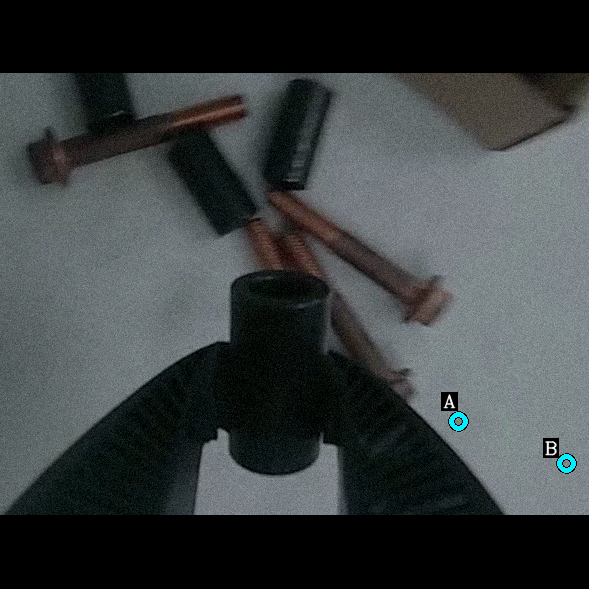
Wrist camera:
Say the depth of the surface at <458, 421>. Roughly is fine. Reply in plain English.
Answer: Roughly 23 centimeters from the viewpoint.
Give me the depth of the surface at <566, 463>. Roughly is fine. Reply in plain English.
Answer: Around 23 centimeters.
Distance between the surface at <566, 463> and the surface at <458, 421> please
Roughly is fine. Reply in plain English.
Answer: It's about 4 centimeters.
